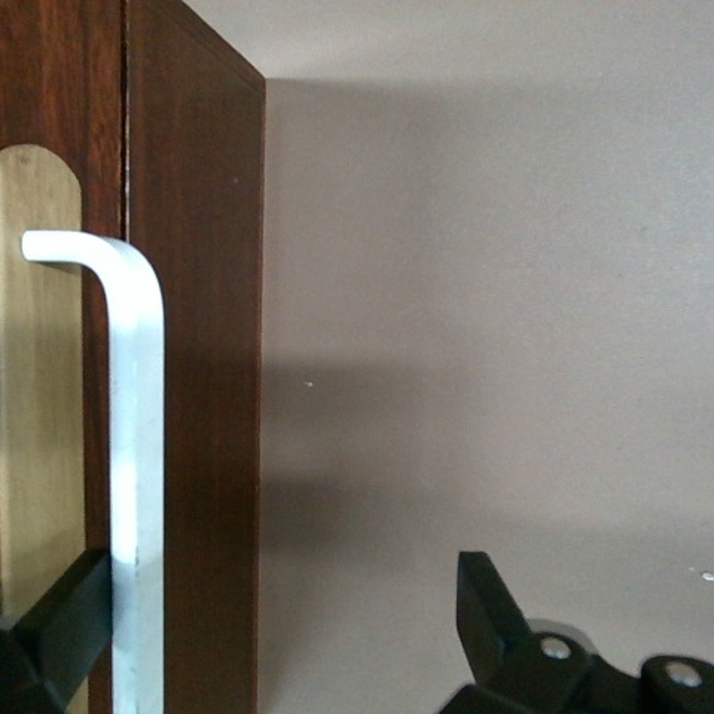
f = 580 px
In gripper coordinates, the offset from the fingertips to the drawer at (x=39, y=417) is 64 millimetres to the left, 49 millimetres up and 10 millimetres back.
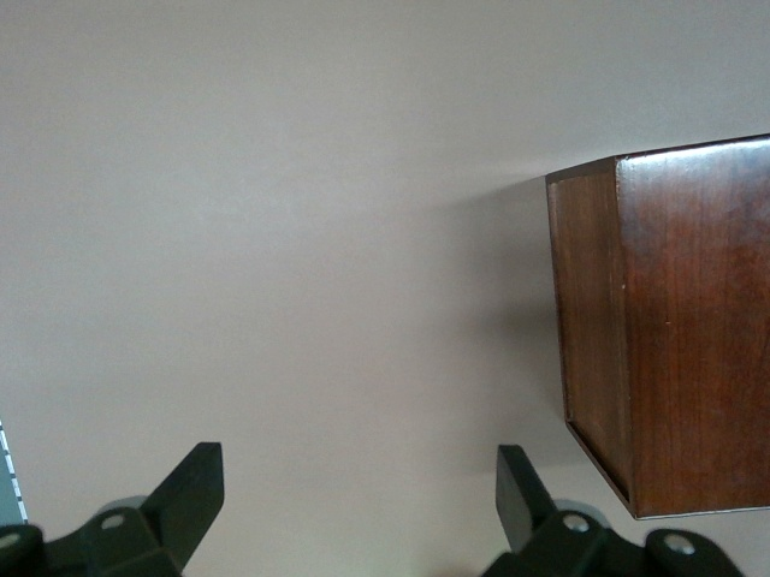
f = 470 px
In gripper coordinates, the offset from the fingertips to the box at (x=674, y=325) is 264 millimetres to the right, 12 millimetres up and 251 millimetres forward.
